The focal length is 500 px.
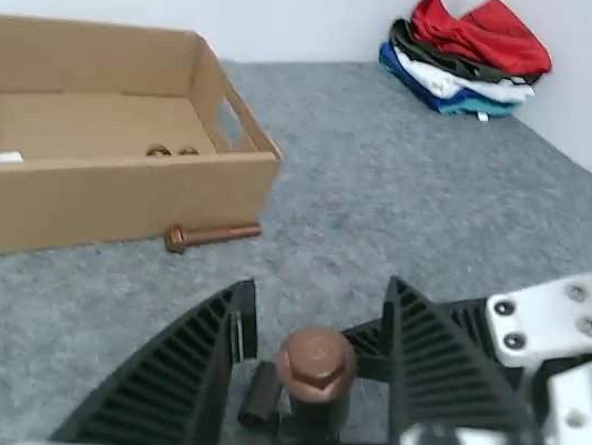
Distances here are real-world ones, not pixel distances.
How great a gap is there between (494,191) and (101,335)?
430 mm

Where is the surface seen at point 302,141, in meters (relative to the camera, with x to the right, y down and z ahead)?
(0.006, -0.082, 0.502)

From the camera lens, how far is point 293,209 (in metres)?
0.420

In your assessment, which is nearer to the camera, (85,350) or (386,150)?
(85,350)

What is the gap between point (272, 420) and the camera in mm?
148

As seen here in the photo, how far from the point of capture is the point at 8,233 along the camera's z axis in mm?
296

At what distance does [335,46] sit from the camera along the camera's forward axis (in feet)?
2.188

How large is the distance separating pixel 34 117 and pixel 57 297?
0.183 metres

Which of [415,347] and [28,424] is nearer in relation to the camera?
[415,347]

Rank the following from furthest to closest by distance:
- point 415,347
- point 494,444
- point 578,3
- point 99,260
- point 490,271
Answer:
point 578,3
point 490,271
point 99,260
point 415,347
point 494,444

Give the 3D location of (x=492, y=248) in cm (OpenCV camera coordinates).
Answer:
(18.3, 2.4, 47.0)

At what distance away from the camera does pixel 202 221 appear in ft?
1.173

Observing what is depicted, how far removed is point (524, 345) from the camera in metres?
0.139

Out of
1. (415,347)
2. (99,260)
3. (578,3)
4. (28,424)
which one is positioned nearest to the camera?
(415,347)

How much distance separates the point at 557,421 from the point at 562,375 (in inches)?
0.48

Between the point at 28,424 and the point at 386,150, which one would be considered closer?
the point at 28,424

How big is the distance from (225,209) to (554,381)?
0.261m

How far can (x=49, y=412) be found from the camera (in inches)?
9.82

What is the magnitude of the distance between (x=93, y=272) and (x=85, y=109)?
181 mm

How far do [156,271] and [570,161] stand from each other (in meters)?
0.578

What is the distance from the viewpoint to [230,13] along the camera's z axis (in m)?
0.550

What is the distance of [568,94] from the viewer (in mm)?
662

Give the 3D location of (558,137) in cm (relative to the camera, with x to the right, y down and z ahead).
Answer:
(35.5, -11.6, 68.5)
